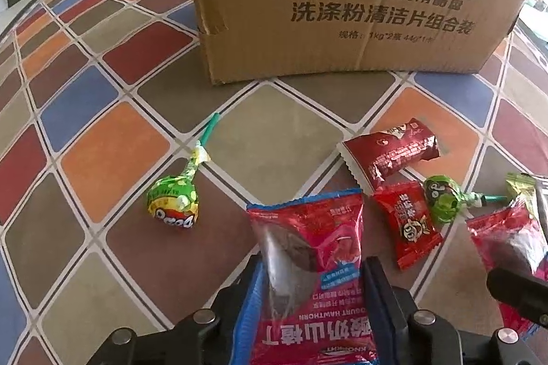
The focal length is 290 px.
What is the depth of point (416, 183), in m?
0.144
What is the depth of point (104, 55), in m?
0.187
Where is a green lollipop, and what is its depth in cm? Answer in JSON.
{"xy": [172, 196], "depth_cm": 11.7}
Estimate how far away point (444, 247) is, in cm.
14.6
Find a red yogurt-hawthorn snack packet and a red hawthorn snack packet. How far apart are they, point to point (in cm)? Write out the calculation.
Red yogurt-hawthorn snack packet: pixel (313, 327), depth ~ 10.5 cm
Red hawthorn snack packet: pixel (404, 200), depth ~ 13.9 cm
Offset across the image ~ 6.7 cm
Depth offset = 13.9 - 10.5 = 3.4 cm
Total distance = sqrt(offset across the image**2 + depth offset**2) = sqrt(6.7**2 + 3.4**2) = 7.5 cm
